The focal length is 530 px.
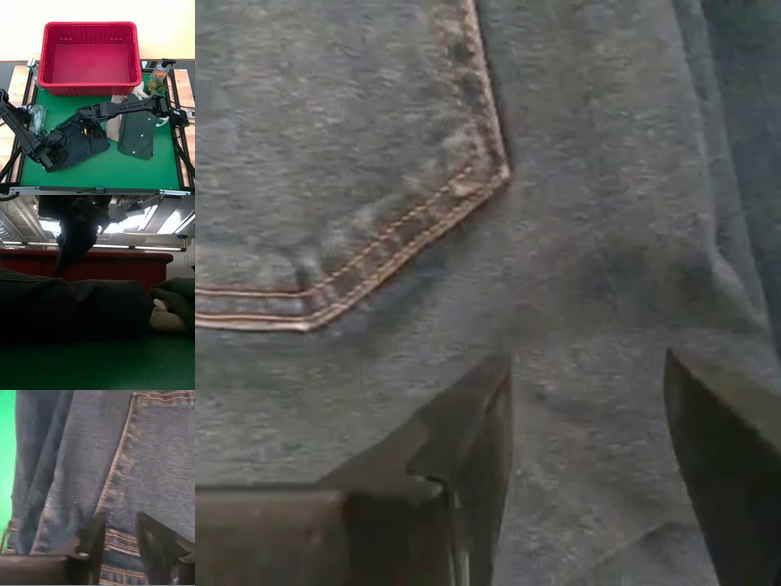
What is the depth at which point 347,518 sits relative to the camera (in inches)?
1.39

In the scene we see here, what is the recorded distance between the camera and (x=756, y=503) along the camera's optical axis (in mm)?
67

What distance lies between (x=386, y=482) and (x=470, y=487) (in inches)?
0.54

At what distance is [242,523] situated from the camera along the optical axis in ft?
0.119

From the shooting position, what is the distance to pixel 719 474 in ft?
0.257

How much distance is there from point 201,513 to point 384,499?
12 mm

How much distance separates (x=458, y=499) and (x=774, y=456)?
40 millimetres

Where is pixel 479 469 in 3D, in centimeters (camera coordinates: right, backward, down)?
(-0.1, -7.2, 2.4)

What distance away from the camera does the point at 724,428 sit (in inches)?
2.99

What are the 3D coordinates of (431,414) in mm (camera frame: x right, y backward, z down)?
(-8, -75, 17)

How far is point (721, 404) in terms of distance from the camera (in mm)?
77

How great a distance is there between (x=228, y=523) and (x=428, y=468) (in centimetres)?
2.7

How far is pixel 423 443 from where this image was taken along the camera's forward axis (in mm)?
66

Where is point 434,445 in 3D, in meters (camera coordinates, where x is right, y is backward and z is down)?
(-0.006, -0.066, 0.019)

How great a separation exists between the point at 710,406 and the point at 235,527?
0.068m

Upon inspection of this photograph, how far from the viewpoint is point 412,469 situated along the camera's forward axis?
6.0 centimetres

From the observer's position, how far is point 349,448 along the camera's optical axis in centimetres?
15.1
